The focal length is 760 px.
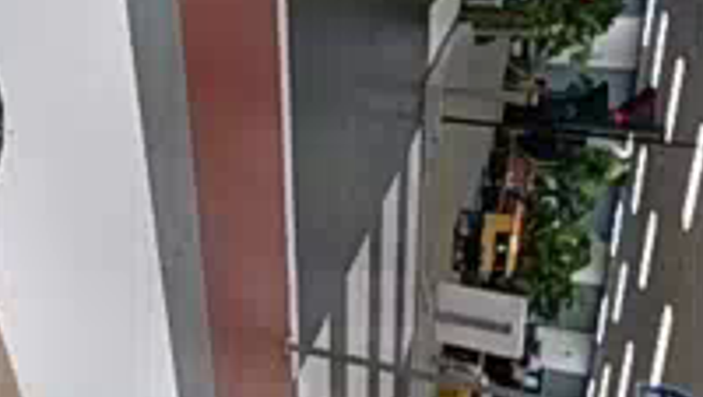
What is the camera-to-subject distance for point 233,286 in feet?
10.199

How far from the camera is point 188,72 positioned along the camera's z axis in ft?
8.043

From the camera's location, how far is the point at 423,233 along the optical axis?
24.044ft

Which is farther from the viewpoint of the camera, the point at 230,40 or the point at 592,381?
the point at 592,381

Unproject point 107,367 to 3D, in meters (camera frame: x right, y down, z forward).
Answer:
(-0.171, 0.117, 0.524)

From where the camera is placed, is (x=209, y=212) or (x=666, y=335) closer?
(x=209, y=212)

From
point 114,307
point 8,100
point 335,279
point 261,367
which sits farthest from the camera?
point 335,279

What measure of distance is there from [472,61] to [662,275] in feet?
10.873

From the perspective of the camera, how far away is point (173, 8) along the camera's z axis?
2.289m

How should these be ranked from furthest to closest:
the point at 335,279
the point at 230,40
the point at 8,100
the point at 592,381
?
the point at 592,381 > the point at 335,279 > the point at 230,40 > the point at 8,100

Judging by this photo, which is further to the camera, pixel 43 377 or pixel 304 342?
pixel 304 342

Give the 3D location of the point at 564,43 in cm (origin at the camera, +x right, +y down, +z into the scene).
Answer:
(241.1, -180.1, 899.3)

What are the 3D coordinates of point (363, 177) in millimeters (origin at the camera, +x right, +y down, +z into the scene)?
(59, -143, 4902)

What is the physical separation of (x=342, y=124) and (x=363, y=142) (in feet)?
1.769

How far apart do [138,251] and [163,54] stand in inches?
72.59

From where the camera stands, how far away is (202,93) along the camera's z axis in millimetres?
2572

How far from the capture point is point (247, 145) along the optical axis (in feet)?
9.907

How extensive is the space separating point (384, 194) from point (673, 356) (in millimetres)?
4639

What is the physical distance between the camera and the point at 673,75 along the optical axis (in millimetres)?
10793

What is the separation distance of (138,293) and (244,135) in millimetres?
2470

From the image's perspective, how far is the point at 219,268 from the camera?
295.1cm

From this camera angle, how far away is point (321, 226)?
162.76 inches

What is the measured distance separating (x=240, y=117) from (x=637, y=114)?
4.578m
